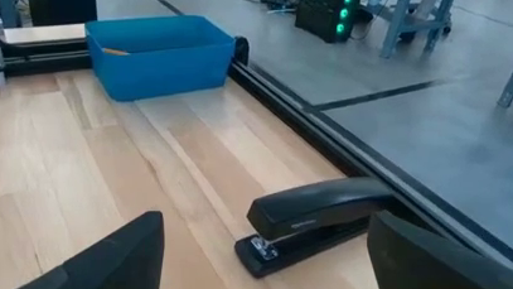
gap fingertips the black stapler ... 223 millimetres
